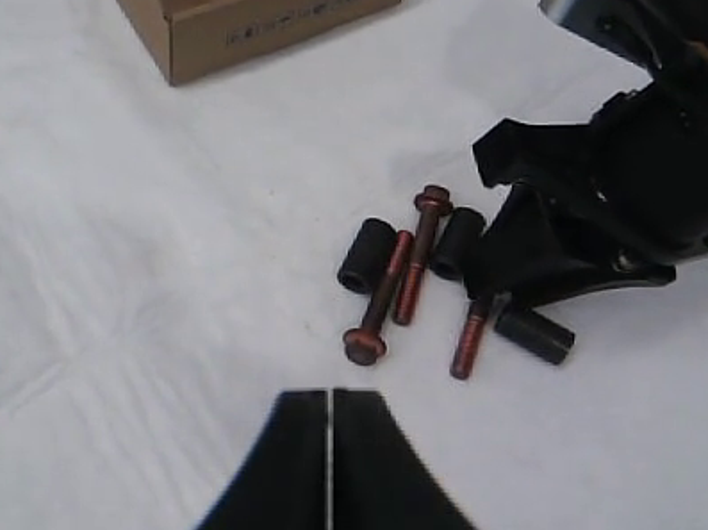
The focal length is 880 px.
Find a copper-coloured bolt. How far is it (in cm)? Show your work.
Position in the image: (468, 348)
Opposite edges: (458, 378), (483, 300)
Span in pixels = √((483 - 458)² + (378 - 300)²) = 82 px
Physical span ≈ 3.9 cm
Depth = focal length · physical span / span in pixels = 880 · 3.9 / 82 = 41.9 cm
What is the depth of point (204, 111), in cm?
45.9
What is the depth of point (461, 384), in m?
0.409
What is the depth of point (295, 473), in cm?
9.2
